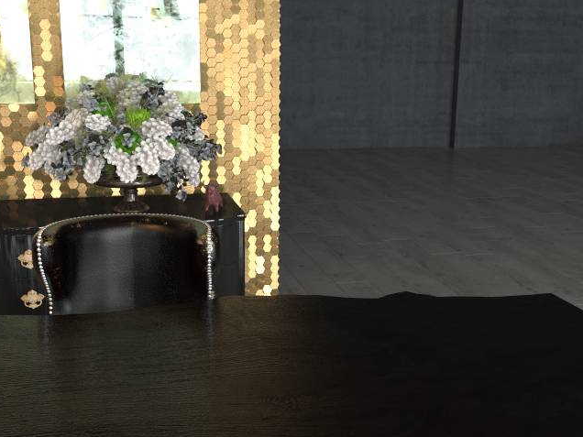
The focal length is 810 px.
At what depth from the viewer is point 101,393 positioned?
5.27 feet

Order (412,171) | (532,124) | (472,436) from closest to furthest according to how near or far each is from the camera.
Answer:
1. (472,436)
2. (412,171)
3. (532,124)

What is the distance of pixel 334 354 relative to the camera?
1811 millimetres

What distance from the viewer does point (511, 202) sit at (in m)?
8.22

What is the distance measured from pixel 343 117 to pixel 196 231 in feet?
32.0

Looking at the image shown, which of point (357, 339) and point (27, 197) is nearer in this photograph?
point (357, 339)

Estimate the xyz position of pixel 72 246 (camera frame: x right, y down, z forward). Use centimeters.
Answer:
(-60, 8, 228)

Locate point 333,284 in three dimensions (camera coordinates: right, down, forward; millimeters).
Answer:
(279, 442, 5413)

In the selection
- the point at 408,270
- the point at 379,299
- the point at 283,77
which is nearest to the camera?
the point at 379,299

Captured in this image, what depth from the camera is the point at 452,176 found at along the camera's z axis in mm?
9703

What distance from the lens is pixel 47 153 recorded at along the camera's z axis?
390 cm

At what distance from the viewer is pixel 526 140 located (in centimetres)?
1244

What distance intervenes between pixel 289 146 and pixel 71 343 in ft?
32.7

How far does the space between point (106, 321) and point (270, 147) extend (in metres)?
2.79

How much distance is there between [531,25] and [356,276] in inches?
310

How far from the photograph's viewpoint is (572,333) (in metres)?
1.94

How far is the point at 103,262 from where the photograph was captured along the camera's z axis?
2.34 m

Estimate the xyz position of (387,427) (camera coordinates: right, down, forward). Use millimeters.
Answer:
(175, 383, 1468)

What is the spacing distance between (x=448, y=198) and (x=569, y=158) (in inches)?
150

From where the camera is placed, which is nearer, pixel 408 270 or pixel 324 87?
pixel 408 270

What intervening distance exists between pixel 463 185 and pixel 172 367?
7.73 metres

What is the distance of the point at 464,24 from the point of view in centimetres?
1179
